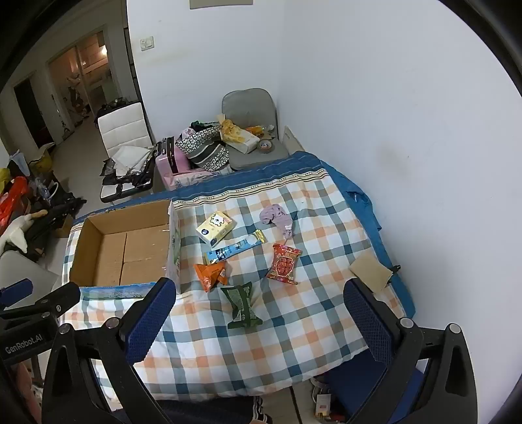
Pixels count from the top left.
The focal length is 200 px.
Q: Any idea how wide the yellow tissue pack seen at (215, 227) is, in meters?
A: 0.10 m
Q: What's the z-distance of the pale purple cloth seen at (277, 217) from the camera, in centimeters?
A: 60 cm
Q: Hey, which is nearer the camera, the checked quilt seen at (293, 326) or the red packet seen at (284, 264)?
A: the checked quilt
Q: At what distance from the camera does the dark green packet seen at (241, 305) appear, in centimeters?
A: 44 cm
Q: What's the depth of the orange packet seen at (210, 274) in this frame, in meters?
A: 0.47 m
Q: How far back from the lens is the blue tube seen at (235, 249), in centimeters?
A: 55 cm
